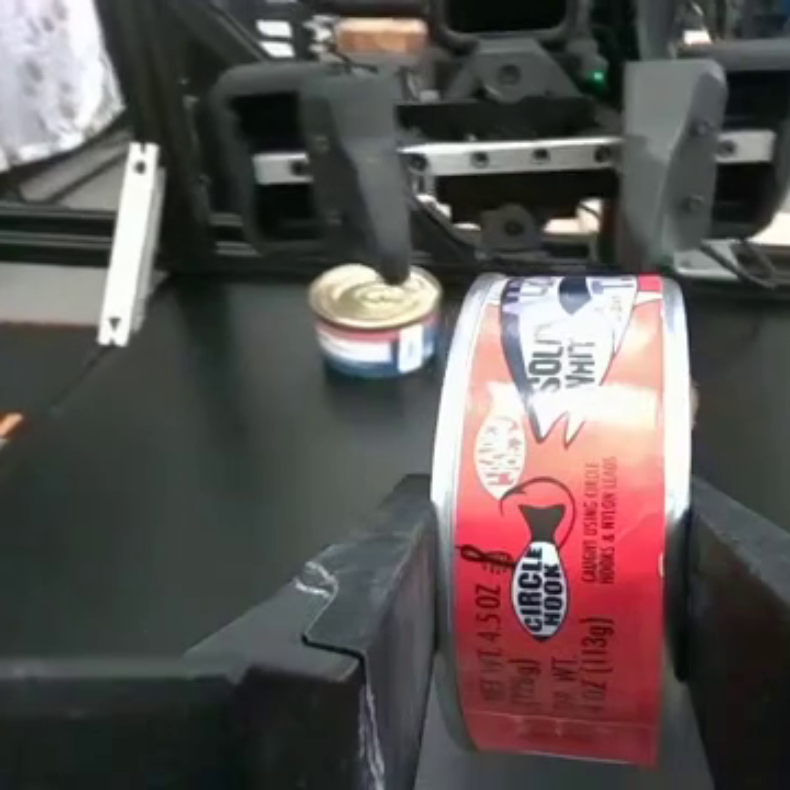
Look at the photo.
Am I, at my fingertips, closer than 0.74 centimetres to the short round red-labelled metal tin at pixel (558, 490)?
No.

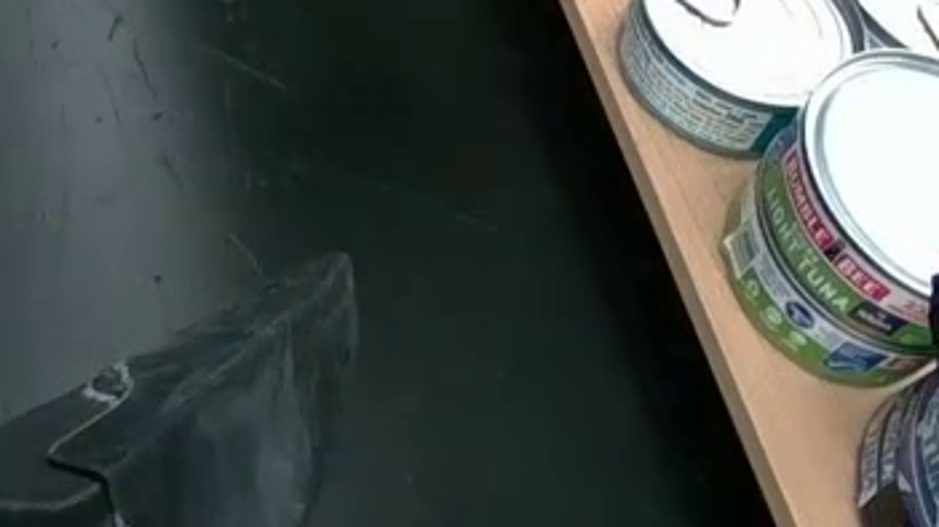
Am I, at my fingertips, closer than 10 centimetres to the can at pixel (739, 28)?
No.

